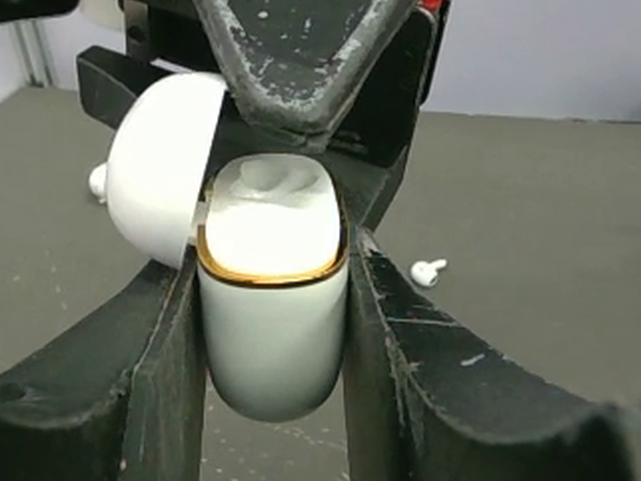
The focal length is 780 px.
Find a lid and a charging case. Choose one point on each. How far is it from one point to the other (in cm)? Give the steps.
Lid: pixel (160, 150), depth ≈ 12.0 cm
Charging case: pixel (266, 226), depth ≈ 11.7 cm
Difference across the image ≈ 2.0 cm
Depth difference = 12.0 − 11.7 = 0.3 cm
Total distance = √(difference across the image² + depth difference²) = √(2.0² + 0.3²) = 2.0 cm
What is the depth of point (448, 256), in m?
0.574
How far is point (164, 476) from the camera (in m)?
0.083
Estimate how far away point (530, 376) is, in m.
0.082
